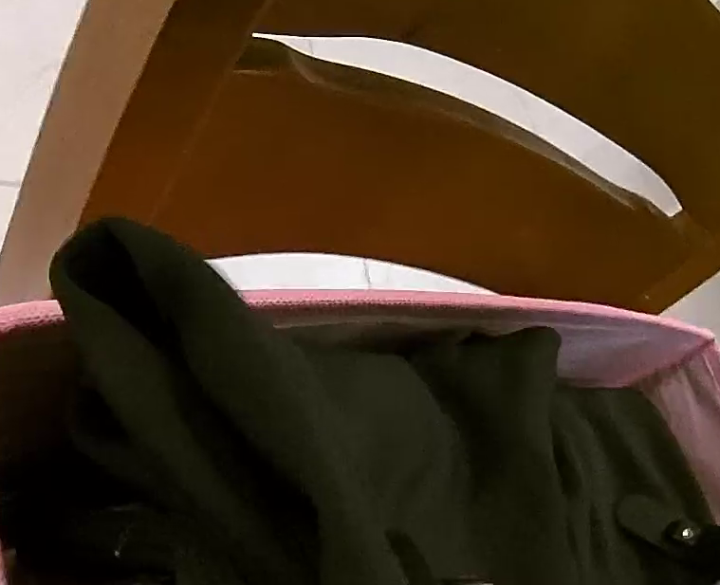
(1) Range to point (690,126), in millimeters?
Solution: It's 339 millimeters away.
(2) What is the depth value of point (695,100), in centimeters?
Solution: Its depth is about 32.4 centimeters.
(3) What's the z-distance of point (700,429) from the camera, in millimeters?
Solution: Around 387 millimeters.
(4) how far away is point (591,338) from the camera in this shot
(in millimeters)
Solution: The camera is 301 millimeters from point (591,338).
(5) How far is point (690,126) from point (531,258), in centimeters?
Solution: It comes to 11.3 centimeters.
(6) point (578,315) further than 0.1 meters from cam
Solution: yes
